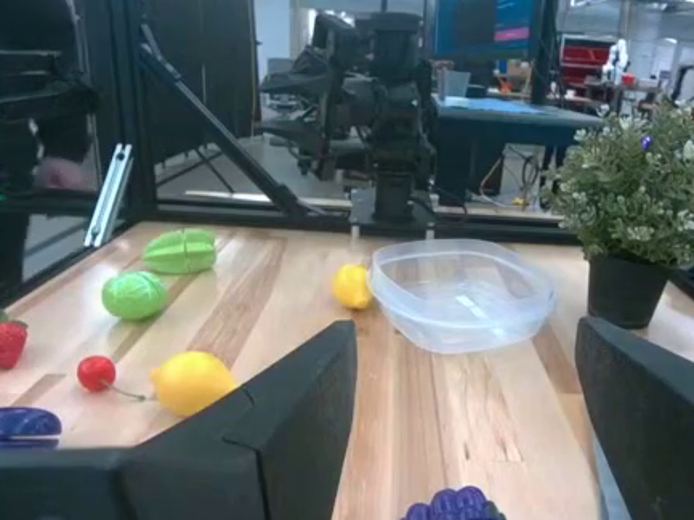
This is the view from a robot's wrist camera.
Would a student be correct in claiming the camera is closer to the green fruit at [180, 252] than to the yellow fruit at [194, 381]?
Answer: no
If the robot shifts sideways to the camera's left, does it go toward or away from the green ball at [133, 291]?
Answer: toward
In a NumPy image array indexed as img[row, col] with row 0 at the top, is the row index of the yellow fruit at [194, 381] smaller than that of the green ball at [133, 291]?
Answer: no
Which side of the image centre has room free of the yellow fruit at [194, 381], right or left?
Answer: right
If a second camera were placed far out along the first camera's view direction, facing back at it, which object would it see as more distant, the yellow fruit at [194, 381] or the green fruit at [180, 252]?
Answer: the yellow fruit
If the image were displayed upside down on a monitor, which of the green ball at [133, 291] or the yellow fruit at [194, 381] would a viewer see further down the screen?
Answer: the green ball
